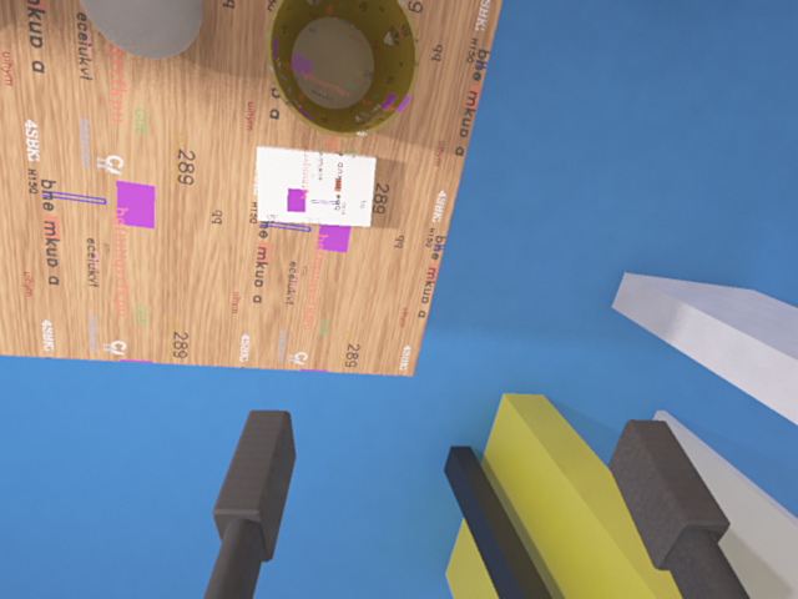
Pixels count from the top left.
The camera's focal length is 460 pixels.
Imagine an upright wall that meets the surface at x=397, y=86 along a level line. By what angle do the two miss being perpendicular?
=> About 83°
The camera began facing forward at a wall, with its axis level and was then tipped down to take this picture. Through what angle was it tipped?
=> About 63°
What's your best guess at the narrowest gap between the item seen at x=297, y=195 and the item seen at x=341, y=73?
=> About 2.2 cm
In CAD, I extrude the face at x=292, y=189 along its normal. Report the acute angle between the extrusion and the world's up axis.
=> About 0°
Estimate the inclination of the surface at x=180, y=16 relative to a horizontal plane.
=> About 52°
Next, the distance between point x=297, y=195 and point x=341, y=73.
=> About 9.6 cm
